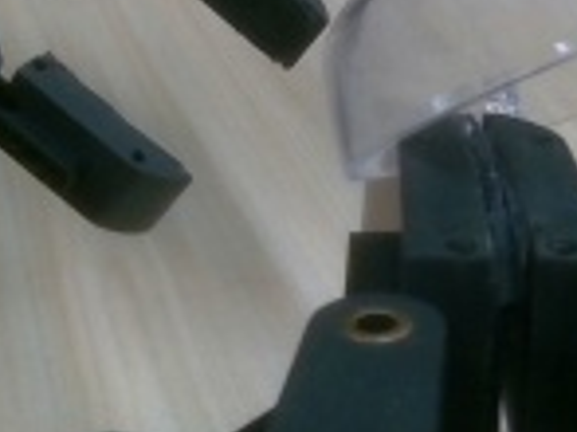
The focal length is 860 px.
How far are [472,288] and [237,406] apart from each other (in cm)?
16.8

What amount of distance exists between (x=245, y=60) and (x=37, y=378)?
15.8 centimetres

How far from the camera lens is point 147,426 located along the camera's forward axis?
0.761ft

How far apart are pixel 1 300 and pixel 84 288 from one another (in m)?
0.02

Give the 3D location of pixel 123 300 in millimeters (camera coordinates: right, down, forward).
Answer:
(-47, 24, 262)

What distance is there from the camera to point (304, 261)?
0.27 m

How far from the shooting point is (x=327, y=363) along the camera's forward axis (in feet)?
0.22

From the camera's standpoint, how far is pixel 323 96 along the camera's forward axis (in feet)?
1.09

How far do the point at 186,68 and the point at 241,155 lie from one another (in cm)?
5.8

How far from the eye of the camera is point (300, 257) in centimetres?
27.2

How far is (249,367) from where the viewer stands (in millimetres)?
244

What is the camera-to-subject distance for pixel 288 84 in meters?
0.34

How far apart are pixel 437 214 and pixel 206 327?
0.585ft

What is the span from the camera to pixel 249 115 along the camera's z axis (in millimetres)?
325

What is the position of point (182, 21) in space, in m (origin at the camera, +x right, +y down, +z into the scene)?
(-0.045, -0.084, 0.371)

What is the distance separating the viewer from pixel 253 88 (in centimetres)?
33.7

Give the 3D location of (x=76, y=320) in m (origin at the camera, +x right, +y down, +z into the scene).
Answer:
(-0.059, 0.029, 0.257)
